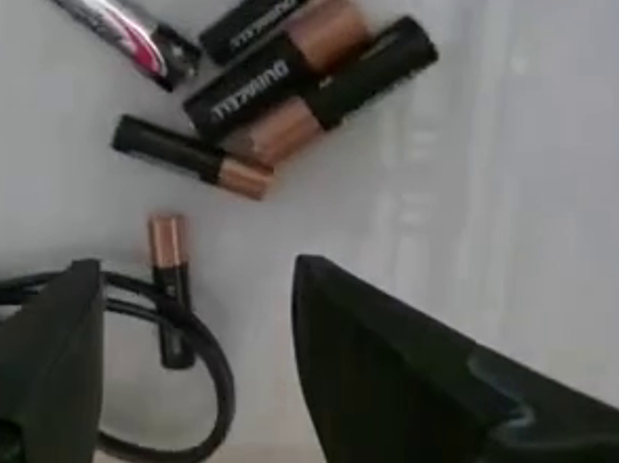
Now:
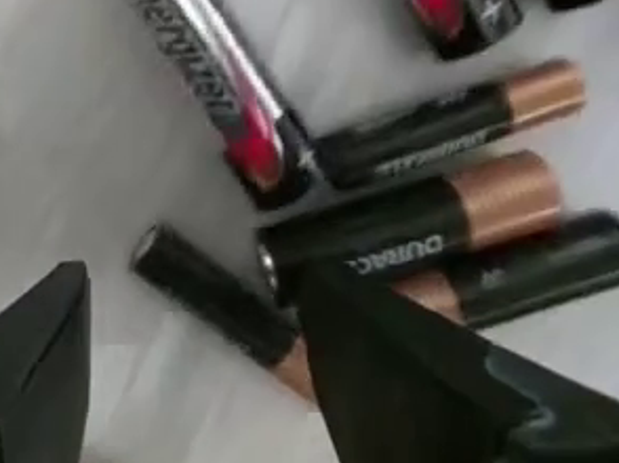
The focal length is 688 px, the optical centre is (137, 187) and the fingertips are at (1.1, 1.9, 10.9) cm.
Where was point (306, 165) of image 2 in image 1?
[181, 59]
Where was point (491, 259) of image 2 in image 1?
[325, 73]
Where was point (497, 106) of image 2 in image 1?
out of view
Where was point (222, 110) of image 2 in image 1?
[124, 46]
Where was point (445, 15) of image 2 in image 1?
out of view
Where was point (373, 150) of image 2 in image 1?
[225, 33]
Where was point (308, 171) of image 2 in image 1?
[186, 61]
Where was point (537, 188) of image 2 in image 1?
[347, 18]
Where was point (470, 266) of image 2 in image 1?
[313, 83]
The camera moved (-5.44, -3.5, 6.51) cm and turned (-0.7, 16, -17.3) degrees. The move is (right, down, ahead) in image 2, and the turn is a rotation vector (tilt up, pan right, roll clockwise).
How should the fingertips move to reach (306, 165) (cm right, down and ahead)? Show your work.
Same point in image 1: (181, 59)
Lens distortion: small
Without the rotation = (181, 59) rotated by (0.7, -16, 17.3) degrees = (28, 39)
Parallax in x = 28 − 306 = -278 px
Pixels from centre = 28 − 137 = -109 px
Depth = (focal length × move right − pixels from centre × move ahead) / parallax = (688 × (-5.44) − (-109) × 6.51) / (-278) = (-3742.72 − (-709.59)) / (-278) = -3033.13 / (-278) = 10.9 cm
Right of the camera = (x − centre x) × depth / focal length = (306 − 137) × 10.9 / 688 = 2.7 cm
Down from the camera = (y − centre y) × depth / focal length = (165 − 187) × 10.9 / 688 = -0.3 cm
From the fingertips = (right, down, depth) − fingertips = (2.7, -0.3, 10.9) − (1.1, 1.9, 10.9) = (1.6, -2.2, 0.0) cm
Between the fingers? no
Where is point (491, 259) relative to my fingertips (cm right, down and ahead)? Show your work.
Same point in image 1: (325, 73)
Lens distortion: small
Without the rotation = (325, 73) rotated by (0.7, -16, 17.3) degrees = (157, 100)
Parallax in x = 157 − 491 = -334 px
Pixels from centre = 157 − 137 = 20 px
Depth = (focal length × move right − pixels from centre × move ahead) / parallax = (688 × (-5.44) − 20 × 6.51) / (-334) = (-3742.72 − 130.2) / (-334) = -3872.92 / (-334) = 11.6 cm
Right of the camera = (x − centre x) × depth / focal length = (491 − 137) × 11.6 / 688 = 6.0 cm
Down from the camera = (y − centre y) × depth / focal length = (259 − 187) × 11.6 / 688 = 1.2 cm
From the fingertips = (right, down, depth) − fingertips = (6.0, 1.2, 11.6) − (1.1, 1.9, 10.9) = (4.9, -0.7, 0.7) cm
Between the fingers? maybe
